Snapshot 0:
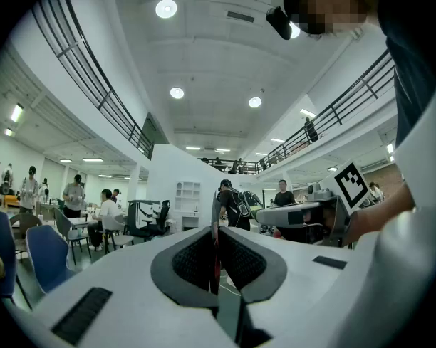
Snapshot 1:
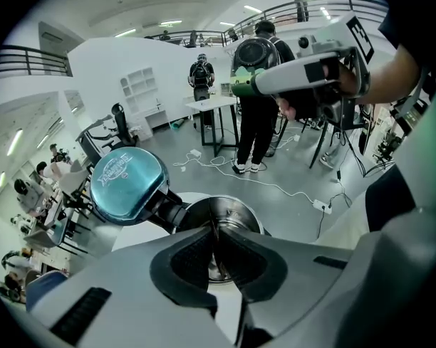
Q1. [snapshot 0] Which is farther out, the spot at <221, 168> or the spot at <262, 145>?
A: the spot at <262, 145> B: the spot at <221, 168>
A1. A

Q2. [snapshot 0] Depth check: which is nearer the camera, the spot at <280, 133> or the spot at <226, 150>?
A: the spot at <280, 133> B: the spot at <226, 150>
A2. A

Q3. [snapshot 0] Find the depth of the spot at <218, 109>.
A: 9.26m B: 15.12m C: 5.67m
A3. C

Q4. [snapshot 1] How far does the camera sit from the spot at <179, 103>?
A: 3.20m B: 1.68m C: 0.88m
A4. A

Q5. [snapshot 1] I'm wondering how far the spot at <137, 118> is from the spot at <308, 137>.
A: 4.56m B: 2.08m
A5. A

